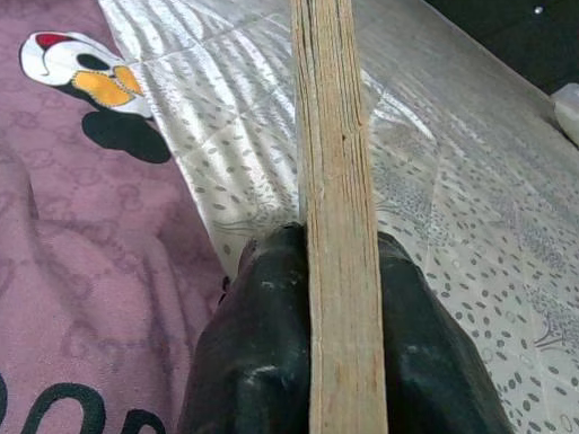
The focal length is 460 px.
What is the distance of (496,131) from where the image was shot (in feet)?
2.31

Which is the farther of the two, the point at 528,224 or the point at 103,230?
the point at 528,224

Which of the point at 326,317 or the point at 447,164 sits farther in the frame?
the point at 447,164

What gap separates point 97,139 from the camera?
0.25 meters

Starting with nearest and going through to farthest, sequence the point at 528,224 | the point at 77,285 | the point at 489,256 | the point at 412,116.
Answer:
the point at 77,285
the point at 489,256
the point at 528,224
the point at 412,116

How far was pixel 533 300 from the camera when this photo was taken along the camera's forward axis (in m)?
0.37

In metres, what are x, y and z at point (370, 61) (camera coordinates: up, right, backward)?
(0.234, 0.122, -0.692)

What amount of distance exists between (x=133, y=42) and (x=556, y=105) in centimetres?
91.5

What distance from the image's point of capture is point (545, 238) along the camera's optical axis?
473 millimetres

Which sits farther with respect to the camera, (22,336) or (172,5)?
(172,5)

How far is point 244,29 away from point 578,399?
0.49 m

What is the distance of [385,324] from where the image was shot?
0.06 meters

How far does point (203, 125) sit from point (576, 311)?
1.124 feet

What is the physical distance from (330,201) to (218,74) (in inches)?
15.47

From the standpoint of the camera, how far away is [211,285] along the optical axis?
0.666 feet

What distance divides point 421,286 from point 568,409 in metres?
0.29

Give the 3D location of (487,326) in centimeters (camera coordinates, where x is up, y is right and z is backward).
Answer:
(-7.6, 13.6, -31.5)

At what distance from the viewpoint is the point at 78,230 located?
0.19 meters

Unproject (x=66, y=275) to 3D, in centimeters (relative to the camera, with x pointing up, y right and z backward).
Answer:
(-2.2, -8.3, -17.1)

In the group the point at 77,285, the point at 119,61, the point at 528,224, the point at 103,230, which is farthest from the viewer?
the point at 528,224

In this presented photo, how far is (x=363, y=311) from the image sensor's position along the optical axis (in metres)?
0.06

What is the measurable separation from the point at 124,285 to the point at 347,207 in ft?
0.44

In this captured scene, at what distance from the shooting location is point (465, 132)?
2.064 feet
